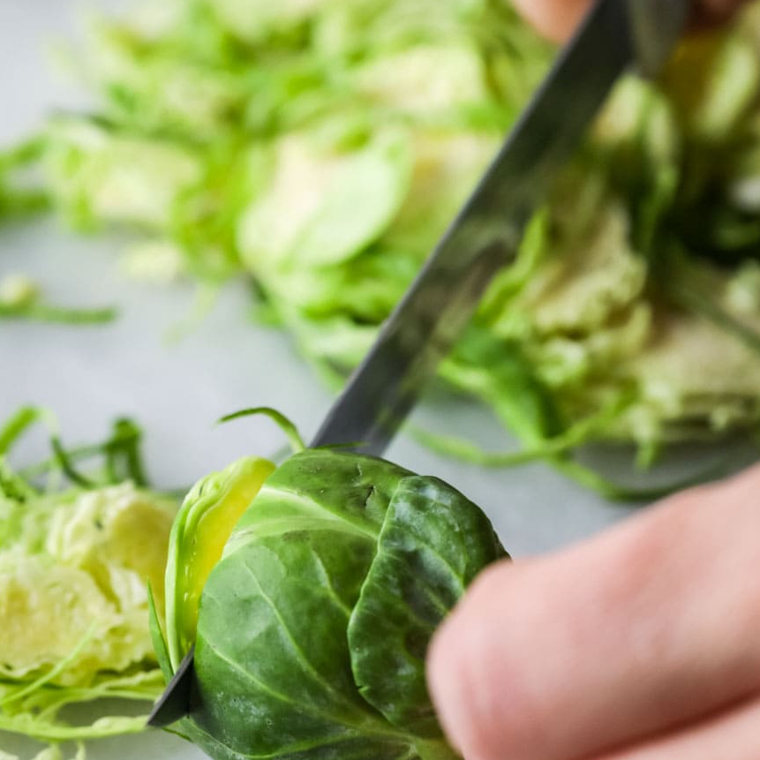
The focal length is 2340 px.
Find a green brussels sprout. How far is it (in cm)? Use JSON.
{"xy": [321, 627], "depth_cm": 21.2}
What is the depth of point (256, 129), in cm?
31.1
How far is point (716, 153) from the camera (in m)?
0.307
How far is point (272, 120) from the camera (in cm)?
31.0
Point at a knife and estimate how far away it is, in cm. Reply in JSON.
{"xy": [505, 204], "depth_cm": 27.0}
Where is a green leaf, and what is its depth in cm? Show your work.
Pixel: (415, 603)
Edges: (395, 724), (437, 478)
Size in the image = sqrt((437 - 395)^2 + (724 - 478)^2) = 250 px
Physical size: about 2.2 cm
Distance from the camera = focal length * physical size / size in the image = 2340 * 2.2 / 250 = 20.6 cm
